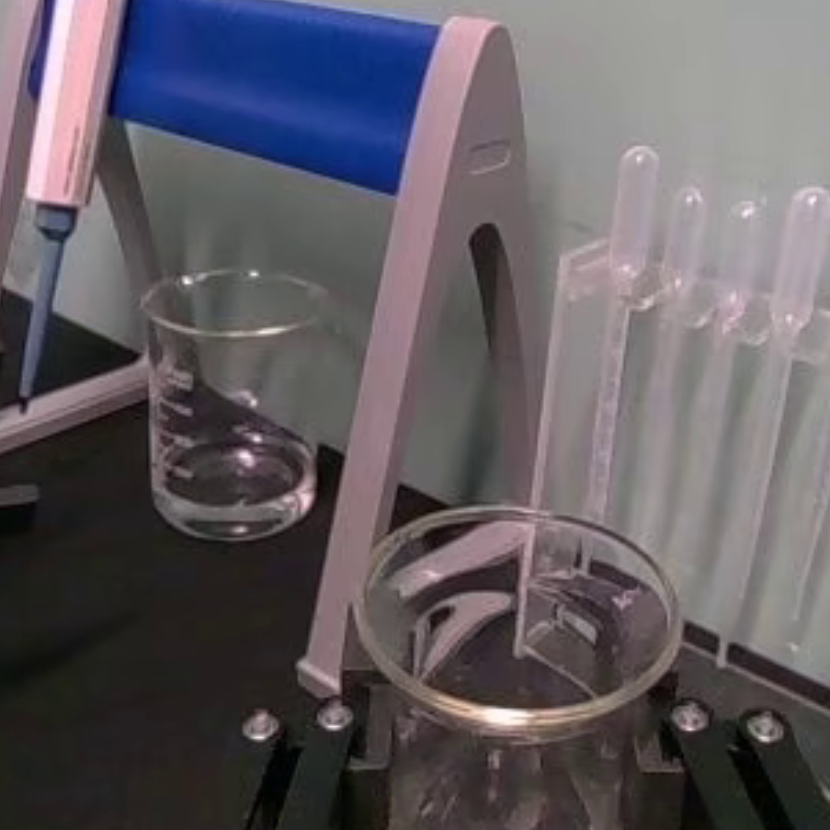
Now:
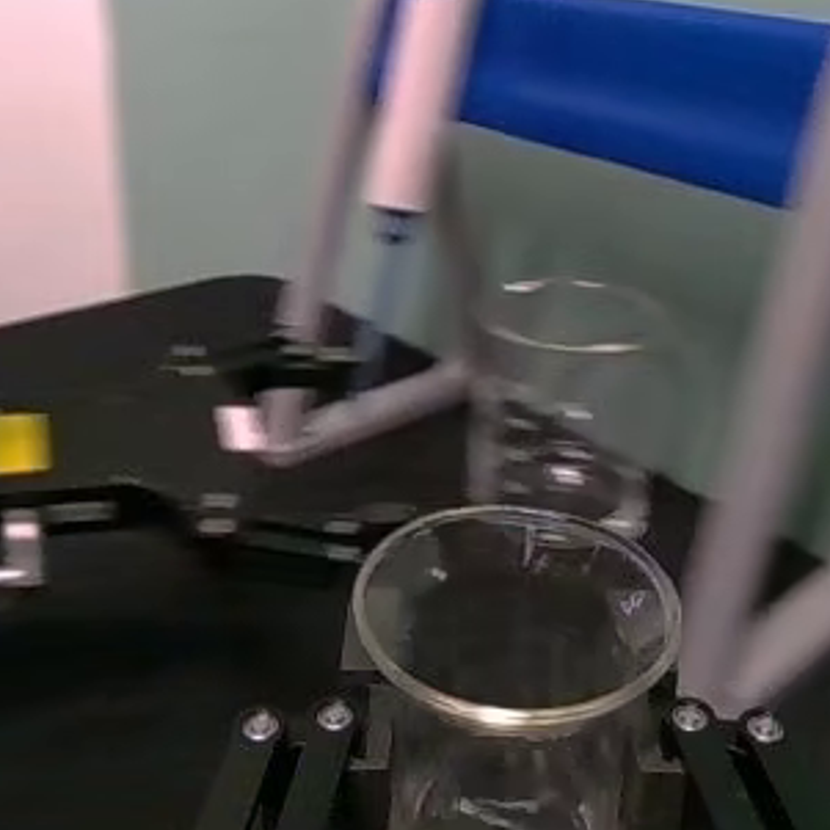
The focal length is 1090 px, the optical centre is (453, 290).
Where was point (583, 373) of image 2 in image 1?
[239, 357]
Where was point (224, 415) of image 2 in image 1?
out of view
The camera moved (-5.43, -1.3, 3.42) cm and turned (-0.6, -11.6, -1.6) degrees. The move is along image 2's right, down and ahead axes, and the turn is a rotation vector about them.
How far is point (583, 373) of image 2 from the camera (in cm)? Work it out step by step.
Match in image 1: (239, 357)
Lens distortion: small
With the camera's turn undone = (239, 357) rotated by (0.6, 11.6, 1.6) degrees = (461, 342)
Parallax in x = 461 - 583 = -122 px
Pixels from centre = 461 - 453 = 8 px
Depth = (focal length * move right - pixels from centre * move ahead) / parallax = (1090 * (-5.43) - 8 * 3.42) / (-122) = (-5918.7 - 27.36) / (-122) = -5946.06 / (-122) = 48.7 cm
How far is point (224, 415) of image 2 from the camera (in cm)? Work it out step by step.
Match in image 1: out of view, so can't triangulate
Estimated depth ~ 38.1 cm
